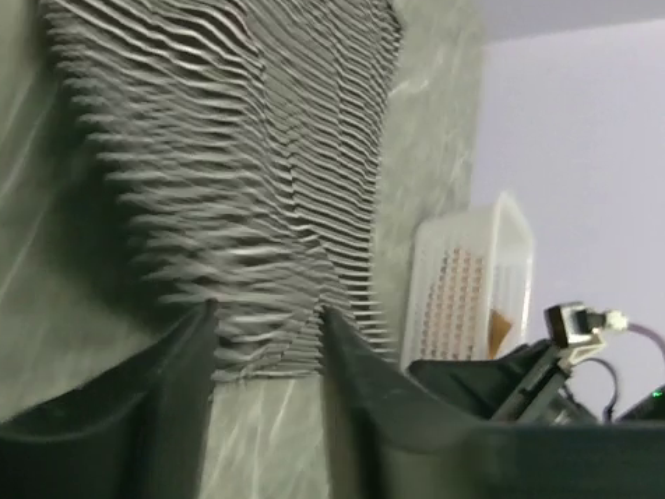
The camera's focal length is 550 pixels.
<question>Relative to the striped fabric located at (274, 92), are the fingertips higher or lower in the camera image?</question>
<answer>lower</answer>
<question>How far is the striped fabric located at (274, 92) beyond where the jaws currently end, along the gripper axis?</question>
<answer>26.0 cm</answer>
